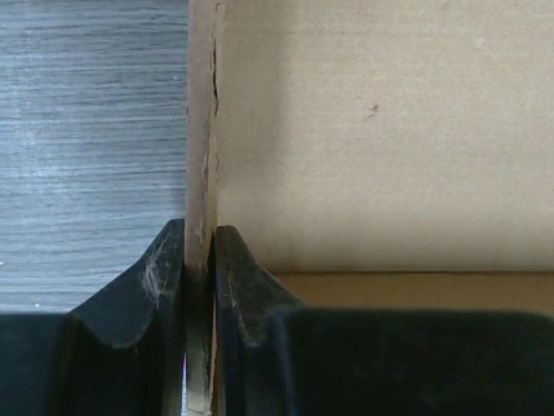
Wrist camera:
distance from fingertips to the rough-edged brown paper box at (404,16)?
[A] 2.6 cm
[B] 8.7 cm
[C] 4.7 cm
[D] 15.9 cm
Answer:
[B]
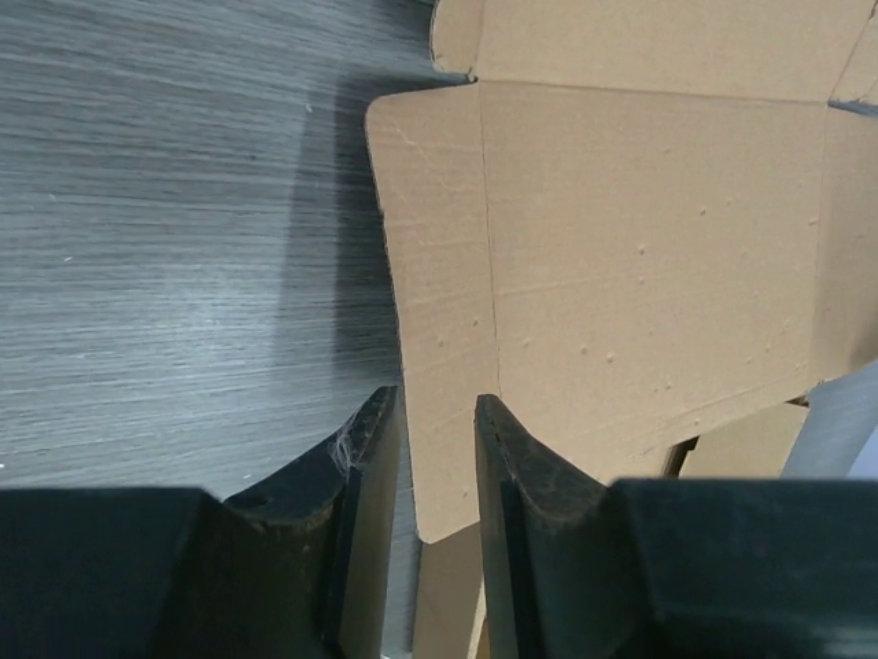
distance from fingertips to the rough-edged brown paper box at (633,225)?
[A] 7.1 cm
[B] 15.6 cm
[C] 1.5 cm
[D] 3.3 cm
Answer:
[B]
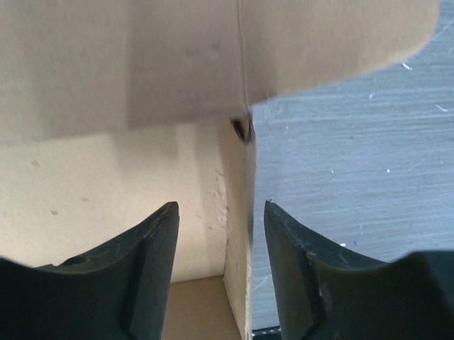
distance from fingertips to the rough-edged brown paper box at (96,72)?
[A] 9.0 cm
[B] 25.1 cm
[C] 15.0 cm
[D] 5.4 cm
Answer:
[A]
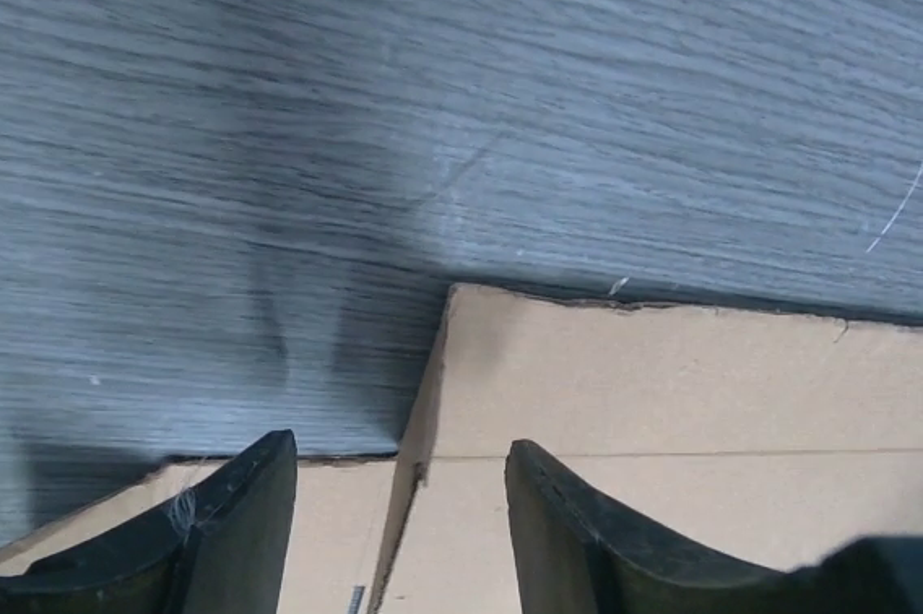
distance from fingertips to the rough-edged brown paper box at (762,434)?
[A] 28.9 cm
[B] 14.8 cm
Answer:
[B]
